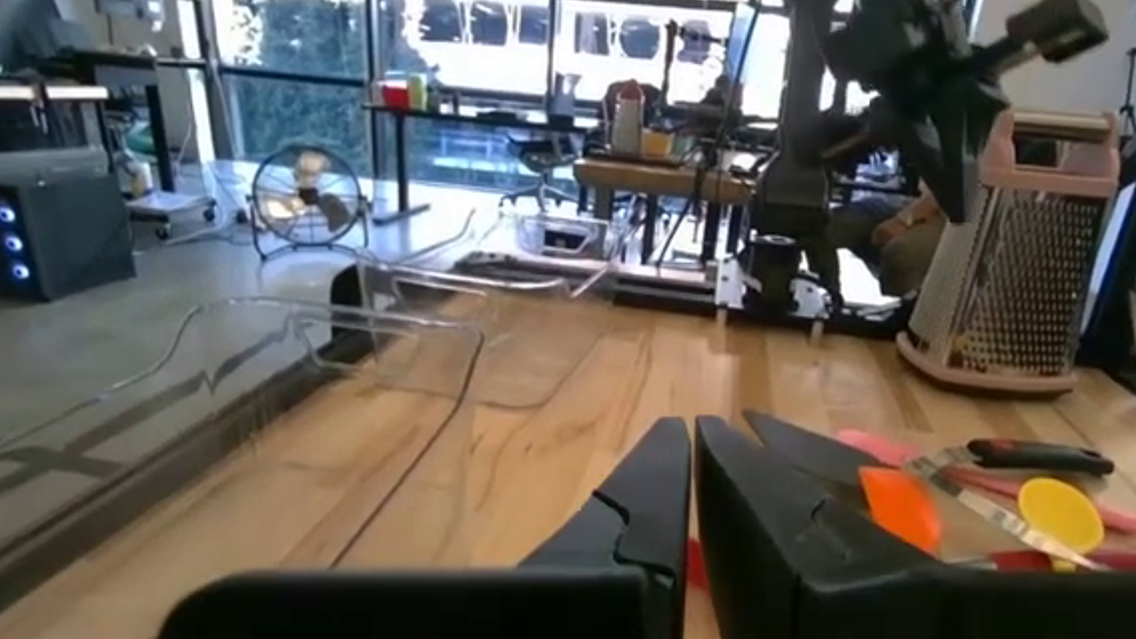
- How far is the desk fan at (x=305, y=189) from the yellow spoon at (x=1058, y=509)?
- My estimate is 432 centimeters.
